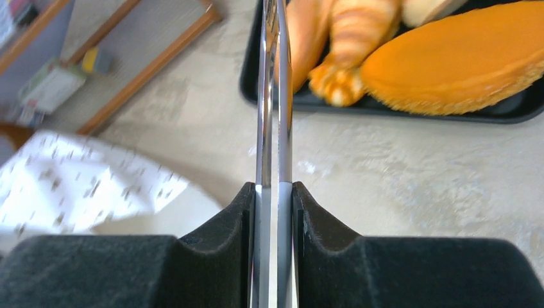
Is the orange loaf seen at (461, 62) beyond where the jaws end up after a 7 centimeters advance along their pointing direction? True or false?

true

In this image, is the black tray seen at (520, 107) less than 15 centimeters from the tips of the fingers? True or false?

false

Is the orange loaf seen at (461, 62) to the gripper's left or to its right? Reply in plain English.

Right, I think.

